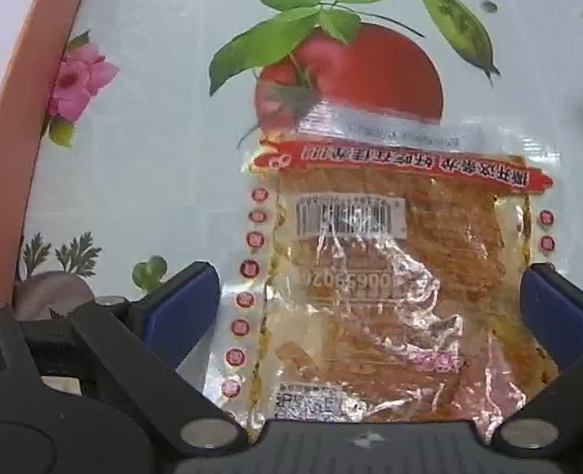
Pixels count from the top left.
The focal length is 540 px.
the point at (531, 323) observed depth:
13 centimetres
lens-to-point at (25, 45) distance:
18 centimetres
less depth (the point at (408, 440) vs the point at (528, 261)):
the point at (408, 440)
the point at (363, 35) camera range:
21 centimetres
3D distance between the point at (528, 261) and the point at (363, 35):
11 centimetres
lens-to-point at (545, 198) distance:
17 centimetres
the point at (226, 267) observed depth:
18 centimetres
